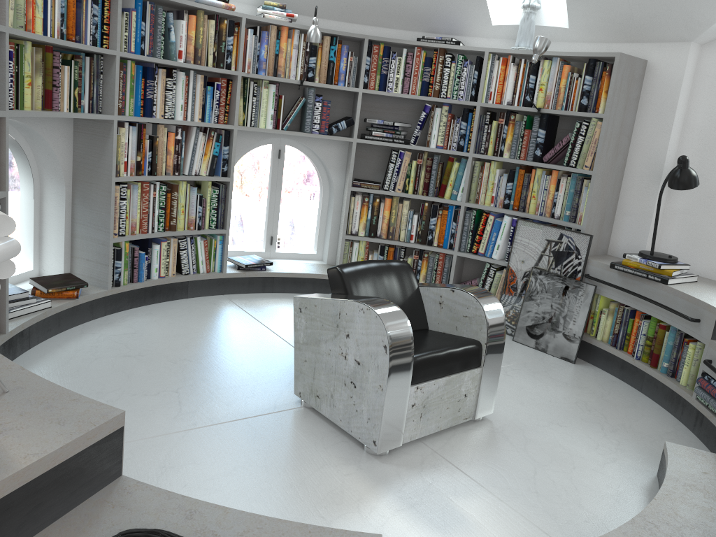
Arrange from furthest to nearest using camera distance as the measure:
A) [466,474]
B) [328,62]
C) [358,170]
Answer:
[358,170]
[328,62]
[466,474]

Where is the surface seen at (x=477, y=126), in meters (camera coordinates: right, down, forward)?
(0.90, -0.93, 4.67)

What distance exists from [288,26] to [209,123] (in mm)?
932

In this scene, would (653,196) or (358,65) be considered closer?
(653,196)

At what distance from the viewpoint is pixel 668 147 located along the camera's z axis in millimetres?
4114

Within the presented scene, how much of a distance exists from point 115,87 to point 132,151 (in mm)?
425

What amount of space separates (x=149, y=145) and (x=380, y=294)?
1964 mm

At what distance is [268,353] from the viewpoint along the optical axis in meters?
3.74

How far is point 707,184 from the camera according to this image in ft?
13.2

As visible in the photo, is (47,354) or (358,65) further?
(358,65)

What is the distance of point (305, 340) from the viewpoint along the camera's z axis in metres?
3.07

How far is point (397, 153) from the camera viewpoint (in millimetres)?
4888

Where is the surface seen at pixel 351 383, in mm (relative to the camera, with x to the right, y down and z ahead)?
(-30, 605, 2806)

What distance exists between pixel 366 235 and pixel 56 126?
2361 millimetres

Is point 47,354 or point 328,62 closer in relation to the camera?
point 47,354

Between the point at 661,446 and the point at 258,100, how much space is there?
343 centimetres

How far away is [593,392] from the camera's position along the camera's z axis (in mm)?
3748

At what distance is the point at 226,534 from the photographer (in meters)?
1.37

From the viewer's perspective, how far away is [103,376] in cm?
318

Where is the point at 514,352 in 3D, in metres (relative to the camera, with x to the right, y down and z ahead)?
(1.08, 0.71, 4.28)

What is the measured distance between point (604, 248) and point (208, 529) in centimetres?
378

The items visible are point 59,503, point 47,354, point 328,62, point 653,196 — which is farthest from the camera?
point 328,62

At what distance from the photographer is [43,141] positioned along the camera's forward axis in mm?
3774
